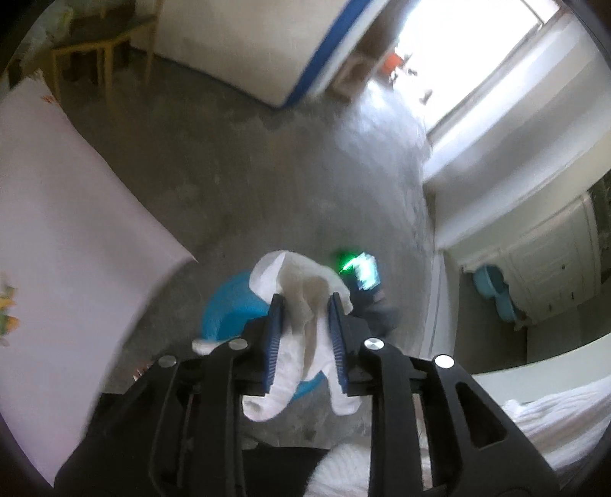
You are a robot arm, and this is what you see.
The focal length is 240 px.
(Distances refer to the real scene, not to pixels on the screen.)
From the spot at (498,225), how far is the spot at (219,96)? Tell me briefly.
1.568 meters
Which sits closer to the camera, the spot at (218,373) or the spot at (315,155), in this frame? Answer in a sentence.
The closer one is the spot at (218,373).
Can you tell me whether the spot at (419,86) or the spot at (196,370) is closer to the camera? Answer in a sentence.
The spot at (196,370) is in front.
From where this photo was taken, how far away is the spot at (219,96)? Tell me briefly.
Approximately 0.988 meters.
What is the depth value of the spot at (498,225)? Tell me briefly.
0.875 meters, roughly.
